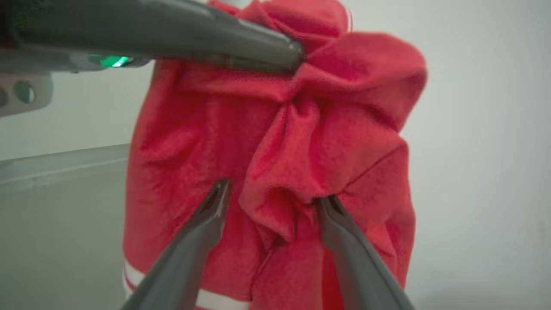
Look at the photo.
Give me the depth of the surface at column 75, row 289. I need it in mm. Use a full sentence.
Looking through the camera, the surface at column 75, row 289 is about 425 millimetres away.
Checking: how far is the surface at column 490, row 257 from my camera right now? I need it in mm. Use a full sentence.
The distance between the lens and the surface at column 490, row 257 is 427 millimetres.
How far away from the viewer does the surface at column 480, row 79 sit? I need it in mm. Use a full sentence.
Measured from the camera, the surface at column 480, row 79 is 386 millimetres away.
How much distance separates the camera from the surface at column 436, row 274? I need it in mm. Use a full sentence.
In camera coordinates, the surface at column 436, row 274 has a depth of 514 millimetres.
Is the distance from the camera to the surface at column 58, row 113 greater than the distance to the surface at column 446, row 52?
Yes
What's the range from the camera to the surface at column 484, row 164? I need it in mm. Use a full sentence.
The estimated depth of the surface at column 484, row 164 from the camera is 408 millimetres.
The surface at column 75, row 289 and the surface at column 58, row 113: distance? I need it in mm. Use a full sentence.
The straight-line distance between the surface at column 75, row 289 and the surface at column 58, row 113 is 501 millimetres.
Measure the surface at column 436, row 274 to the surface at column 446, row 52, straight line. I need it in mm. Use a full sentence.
Measured point to point, the surface at column 436, row 274 and the surface at column 446, row 52 are 520 millimetres apart.
